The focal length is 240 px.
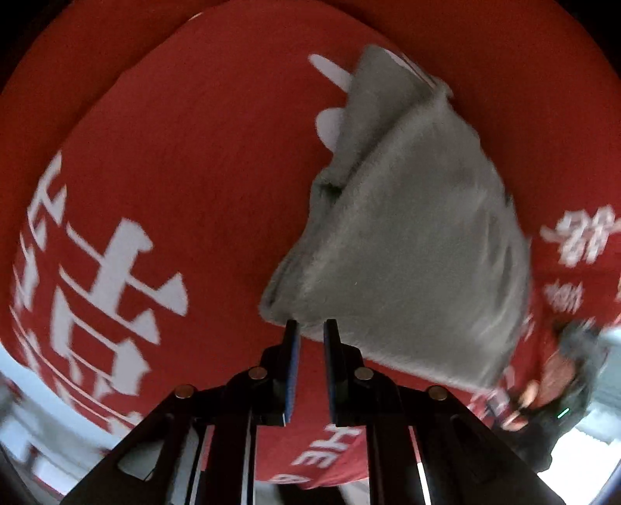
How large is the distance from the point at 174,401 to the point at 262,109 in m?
0.172

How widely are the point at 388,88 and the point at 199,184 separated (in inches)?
6.90

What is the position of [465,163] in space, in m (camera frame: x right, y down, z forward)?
(0.173, -0.112, 0.209)

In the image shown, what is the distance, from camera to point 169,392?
0.417 ft

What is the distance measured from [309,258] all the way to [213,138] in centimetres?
9.9

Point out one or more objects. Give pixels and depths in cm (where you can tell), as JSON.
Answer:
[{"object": "pale floor", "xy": [23, 420]}, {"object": "small grey fleecy garment", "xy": [411, 233], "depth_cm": 17.1}]

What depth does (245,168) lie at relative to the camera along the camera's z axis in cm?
13.7

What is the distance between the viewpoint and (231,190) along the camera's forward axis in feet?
0.443

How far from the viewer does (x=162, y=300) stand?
0.403ft

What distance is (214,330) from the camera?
5.34 inches

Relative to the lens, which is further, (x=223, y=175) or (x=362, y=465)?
(x=362, y=465)

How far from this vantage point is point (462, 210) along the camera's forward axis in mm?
193

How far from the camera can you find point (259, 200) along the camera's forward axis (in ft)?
0.464

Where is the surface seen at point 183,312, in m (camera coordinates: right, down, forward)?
(-0.076, 0.029, 0.128)

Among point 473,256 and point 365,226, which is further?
point 473,256

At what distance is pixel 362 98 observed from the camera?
150 mm

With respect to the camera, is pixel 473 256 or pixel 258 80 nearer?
pixel 258 80
